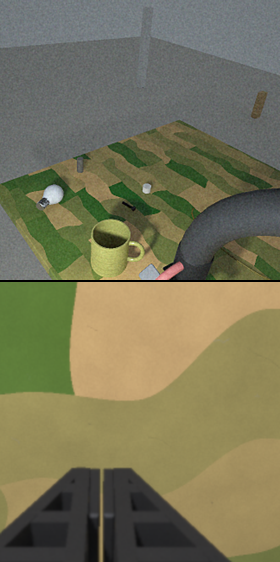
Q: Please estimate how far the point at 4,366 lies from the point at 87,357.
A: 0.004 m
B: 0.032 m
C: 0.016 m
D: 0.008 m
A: B
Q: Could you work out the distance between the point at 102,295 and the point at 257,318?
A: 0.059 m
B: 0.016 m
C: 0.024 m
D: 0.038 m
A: A
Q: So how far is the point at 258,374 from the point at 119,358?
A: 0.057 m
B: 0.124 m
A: A
